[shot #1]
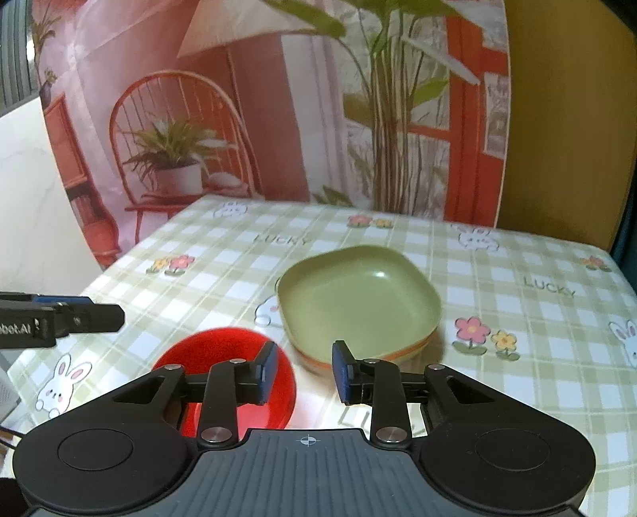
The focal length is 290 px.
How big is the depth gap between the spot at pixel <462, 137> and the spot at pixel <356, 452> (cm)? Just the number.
37.4

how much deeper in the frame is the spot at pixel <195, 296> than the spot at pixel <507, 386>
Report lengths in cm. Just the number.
15.6

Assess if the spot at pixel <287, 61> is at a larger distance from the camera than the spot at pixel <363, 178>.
no

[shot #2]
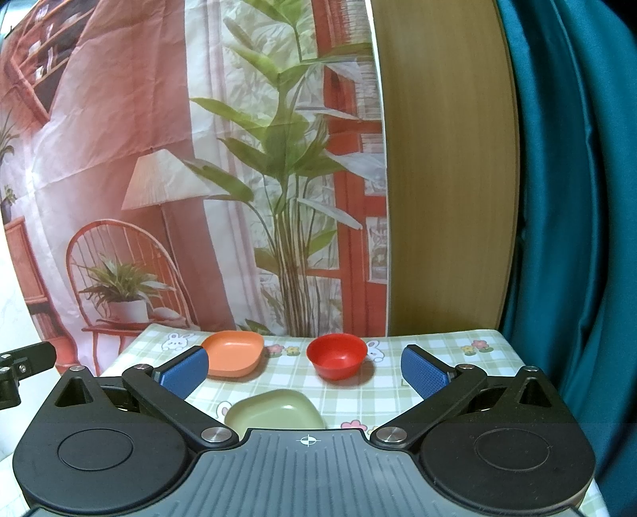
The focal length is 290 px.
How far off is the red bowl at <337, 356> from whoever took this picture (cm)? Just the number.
59.9

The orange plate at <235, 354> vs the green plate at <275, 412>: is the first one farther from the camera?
yes

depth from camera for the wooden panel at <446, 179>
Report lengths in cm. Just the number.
56.9

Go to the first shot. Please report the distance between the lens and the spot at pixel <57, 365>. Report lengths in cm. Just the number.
28.4

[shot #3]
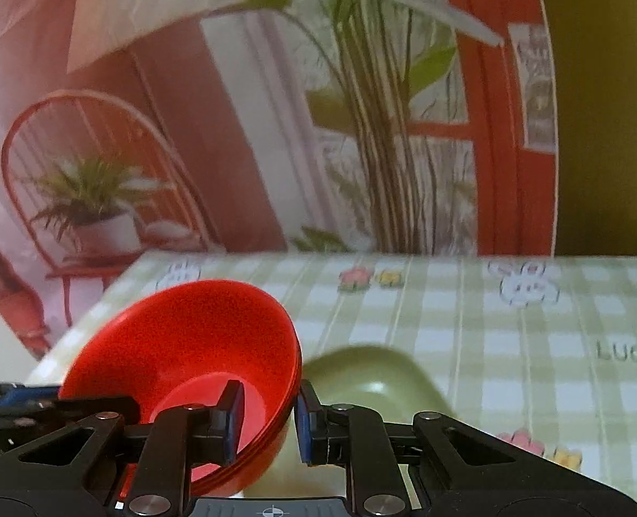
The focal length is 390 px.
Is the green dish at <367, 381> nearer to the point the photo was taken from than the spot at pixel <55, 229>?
yes

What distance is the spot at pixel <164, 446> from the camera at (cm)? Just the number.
7.0

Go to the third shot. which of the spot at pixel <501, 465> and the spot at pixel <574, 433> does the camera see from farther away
spot at pixel <574, 433>

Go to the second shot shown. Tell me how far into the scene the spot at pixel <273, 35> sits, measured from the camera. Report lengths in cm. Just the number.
46.1

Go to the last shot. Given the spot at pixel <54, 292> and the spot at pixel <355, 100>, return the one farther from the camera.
spot at pixel <54, 292>

